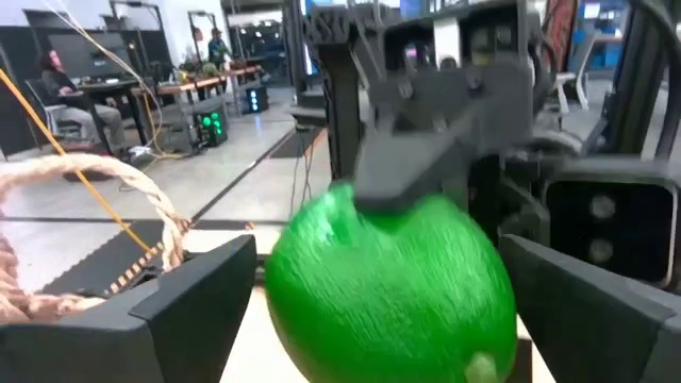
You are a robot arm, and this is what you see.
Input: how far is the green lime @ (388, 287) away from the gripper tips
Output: Approx. 2.9 centimeters
